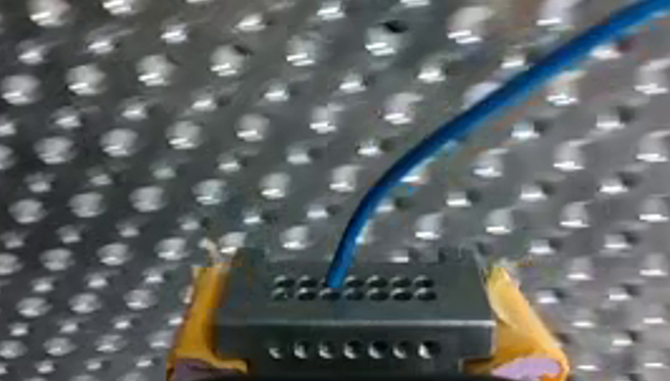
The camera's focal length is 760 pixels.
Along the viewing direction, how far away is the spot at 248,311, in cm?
Roughly 11.1 centimeters from the viewpoint.
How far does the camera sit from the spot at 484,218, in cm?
About 21.0 centimeters.
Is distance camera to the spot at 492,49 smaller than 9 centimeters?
No
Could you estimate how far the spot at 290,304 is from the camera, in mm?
About 112 millimeters from the camera.
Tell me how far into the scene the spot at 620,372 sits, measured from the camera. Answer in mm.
Its depth is about 241 millimeters.
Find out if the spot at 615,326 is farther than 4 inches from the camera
Yes
